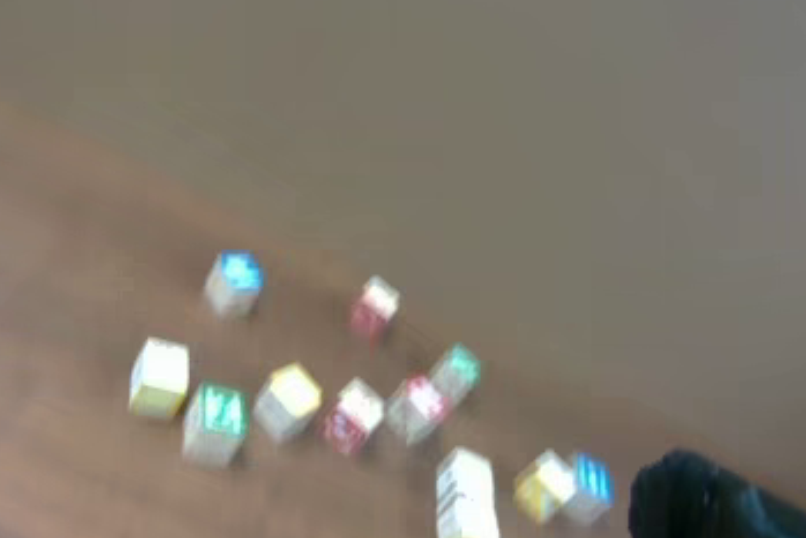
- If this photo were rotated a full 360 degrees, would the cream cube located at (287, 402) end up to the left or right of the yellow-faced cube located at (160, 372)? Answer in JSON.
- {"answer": "right"}
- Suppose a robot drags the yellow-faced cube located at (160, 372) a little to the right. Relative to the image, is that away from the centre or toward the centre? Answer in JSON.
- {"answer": "toward the centre"}
